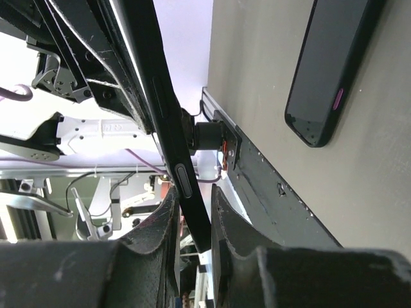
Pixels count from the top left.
The distance separating the flat black phone at x=330, y=71 from the fingertips is 16.1 cm.
